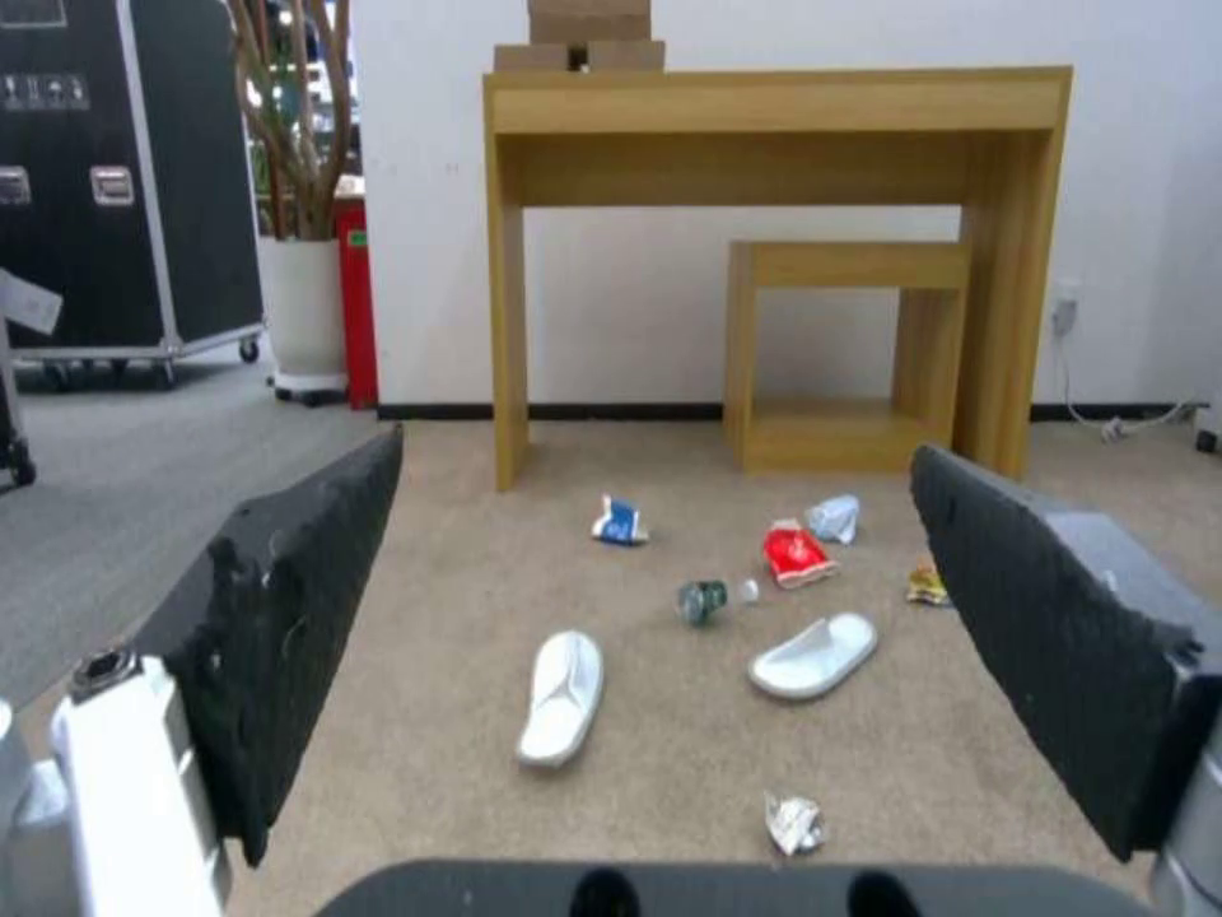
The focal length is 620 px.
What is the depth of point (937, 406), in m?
1.742
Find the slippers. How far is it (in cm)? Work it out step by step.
Pixel: (560, 698)
Edge pixels: (530, 693), (598, 707)
Apparent span = sqrt((598 - 530)**2 + (707 - 693)**2) = 69 px
Actual span ~ 10.3 cm
Depth = focal length * actual span / apparent span = 620 * 10.3 / 69 = 92.6 cm
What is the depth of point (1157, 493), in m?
1.594
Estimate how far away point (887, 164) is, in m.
1.739
